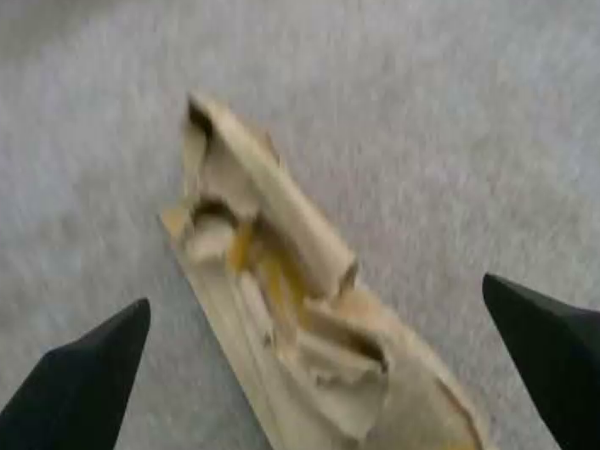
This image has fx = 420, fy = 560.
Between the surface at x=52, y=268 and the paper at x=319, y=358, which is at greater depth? the surface at x=52, y=268
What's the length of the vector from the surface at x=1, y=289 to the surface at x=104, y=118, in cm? 10.4 centimeters
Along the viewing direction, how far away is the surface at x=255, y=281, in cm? 18.2 centimeters
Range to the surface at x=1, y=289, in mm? 219 millimeters
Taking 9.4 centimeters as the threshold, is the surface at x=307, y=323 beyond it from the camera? yes
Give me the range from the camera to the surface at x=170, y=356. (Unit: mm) 205 millimeters
